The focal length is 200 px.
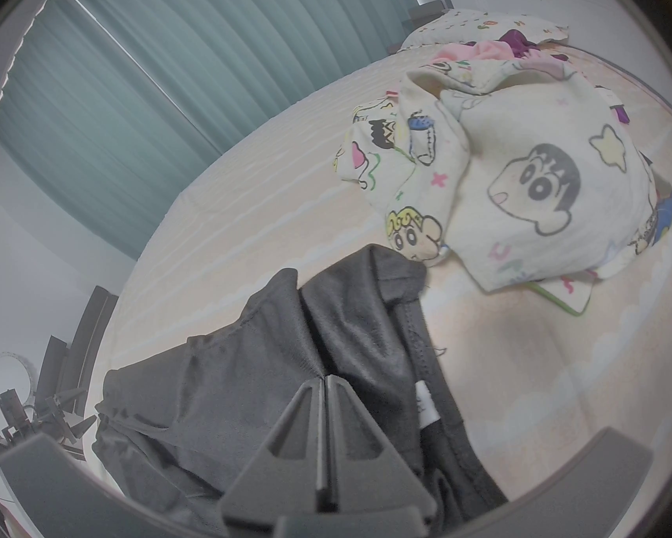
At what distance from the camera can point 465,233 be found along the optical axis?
9.1cm

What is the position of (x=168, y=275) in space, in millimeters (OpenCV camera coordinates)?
(-339, 11, 333)

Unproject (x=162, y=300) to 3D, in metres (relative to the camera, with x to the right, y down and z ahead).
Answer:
(-0.306, 0.054, 0.284)

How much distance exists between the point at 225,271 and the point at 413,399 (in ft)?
0.762

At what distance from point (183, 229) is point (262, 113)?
3.700 ft

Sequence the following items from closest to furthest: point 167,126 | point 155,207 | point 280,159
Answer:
point 280,159 → point 167,126 → point 155,207

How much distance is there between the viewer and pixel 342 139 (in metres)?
0.288

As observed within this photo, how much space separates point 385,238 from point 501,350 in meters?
0.103

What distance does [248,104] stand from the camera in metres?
1.026

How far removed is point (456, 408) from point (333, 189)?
0.215 meters

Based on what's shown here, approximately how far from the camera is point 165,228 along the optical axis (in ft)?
2.166

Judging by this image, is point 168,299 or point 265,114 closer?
point 168,299

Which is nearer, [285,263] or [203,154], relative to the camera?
[285,263]

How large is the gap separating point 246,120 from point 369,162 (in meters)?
1.450

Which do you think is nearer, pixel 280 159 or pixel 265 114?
pixel 280 159

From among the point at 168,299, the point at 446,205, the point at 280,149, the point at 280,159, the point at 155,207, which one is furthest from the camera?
the point at 155,207

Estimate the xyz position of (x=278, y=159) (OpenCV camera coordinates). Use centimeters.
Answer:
(-11.4, -22.2, 37.2)

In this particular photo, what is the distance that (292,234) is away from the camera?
204 mm

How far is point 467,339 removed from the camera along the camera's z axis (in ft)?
0.305

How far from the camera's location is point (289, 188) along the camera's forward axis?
0.878 ft

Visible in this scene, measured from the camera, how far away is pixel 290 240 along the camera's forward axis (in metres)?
0.200

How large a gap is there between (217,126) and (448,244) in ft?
5.252

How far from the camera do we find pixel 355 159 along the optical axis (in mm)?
163
